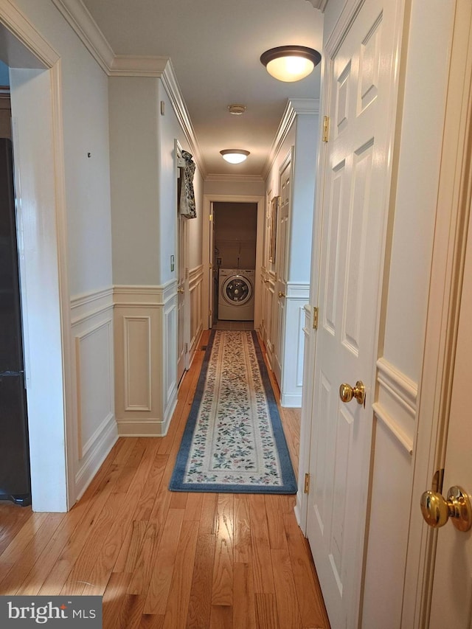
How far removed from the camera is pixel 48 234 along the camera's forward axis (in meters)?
1.82

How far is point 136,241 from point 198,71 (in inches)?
45.8

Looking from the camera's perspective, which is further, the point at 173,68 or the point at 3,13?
the point at 173,68

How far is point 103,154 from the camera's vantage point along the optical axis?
2482 mm

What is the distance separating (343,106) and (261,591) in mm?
1797

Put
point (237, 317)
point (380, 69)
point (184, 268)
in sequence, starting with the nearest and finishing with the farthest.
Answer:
1. point (380, 69)
2. point (184, 268)
3. point (237, 317)

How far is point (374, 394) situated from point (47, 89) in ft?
5.79

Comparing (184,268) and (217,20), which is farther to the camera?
(184,268)

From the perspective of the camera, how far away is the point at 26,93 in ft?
5.67

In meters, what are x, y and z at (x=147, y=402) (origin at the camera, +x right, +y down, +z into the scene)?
(-0.61, 0.61, 2.81)

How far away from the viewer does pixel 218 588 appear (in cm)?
157

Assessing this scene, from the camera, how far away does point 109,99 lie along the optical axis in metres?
2.53

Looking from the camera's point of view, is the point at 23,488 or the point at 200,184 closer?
the point at 23,488

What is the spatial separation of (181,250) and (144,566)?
108 inches

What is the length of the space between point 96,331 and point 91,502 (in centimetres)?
91

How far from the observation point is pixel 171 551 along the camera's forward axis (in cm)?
175

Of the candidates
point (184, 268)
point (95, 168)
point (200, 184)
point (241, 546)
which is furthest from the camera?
point (200, 184)

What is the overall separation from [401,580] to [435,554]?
22 centimetres

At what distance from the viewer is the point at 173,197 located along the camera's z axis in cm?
321

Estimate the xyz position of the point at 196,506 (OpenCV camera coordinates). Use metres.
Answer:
(-0.20, 0.97, 2.06)

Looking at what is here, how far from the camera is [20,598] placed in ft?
4.87

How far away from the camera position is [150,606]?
1.47 m

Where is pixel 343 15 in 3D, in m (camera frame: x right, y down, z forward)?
(0.36, -1.01, 1.38)
